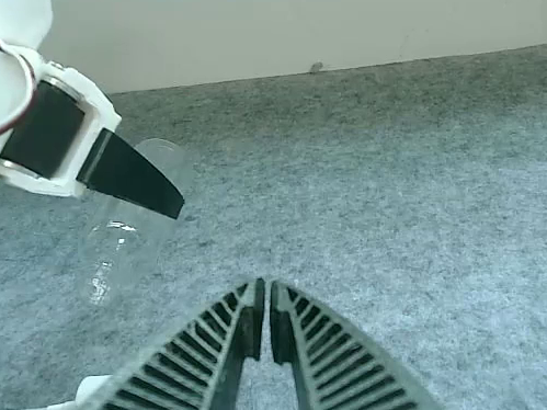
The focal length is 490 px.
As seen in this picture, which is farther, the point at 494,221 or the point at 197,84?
the point at 197,84

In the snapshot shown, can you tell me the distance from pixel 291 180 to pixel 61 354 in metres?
0.166

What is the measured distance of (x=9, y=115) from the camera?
17.5 cm

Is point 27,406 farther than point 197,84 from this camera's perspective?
No

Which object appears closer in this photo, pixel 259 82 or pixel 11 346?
pixel 11 346

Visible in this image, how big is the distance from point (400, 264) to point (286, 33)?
0.817 ft

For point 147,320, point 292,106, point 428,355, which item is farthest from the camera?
point 292,106

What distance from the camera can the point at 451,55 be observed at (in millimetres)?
427

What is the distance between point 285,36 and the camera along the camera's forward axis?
1.392 ft

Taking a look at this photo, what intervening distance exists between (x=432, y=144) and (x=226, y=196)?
146 mm

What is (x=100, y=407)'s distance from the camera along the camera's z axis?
85mm

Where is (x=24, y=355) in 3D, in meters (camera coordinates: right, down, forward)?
(-0.122, 0.074, 0.253)

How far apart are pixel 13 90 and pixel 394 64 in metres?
0.329

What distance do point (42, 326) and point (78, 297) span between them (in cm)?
2.2

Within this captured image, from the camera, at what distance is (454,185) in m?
0.301

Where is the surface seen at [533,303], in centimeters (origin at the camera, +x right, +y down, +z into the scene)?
(12.4, 4.7, 23.0)

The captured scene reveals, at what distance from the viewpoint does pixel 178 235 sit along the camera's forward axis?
30.4 cm

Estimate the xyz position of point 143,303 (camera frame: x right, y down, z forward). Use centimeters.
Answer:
(-6.9, 5.2, 26.7)

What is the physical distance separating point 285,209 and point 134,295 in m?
0.100

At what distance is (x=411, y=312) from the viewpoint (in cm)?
23.6

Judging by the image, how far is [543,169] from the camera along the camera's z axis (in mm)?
301

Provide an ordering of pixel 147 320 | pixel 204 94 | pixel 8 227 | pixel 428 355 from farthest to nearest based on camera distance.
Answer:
pixel 204 94 > pixel 8 227 > pixel 147 320 > pixel 428 355

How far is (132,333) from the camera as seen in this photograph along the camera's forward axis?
253mm
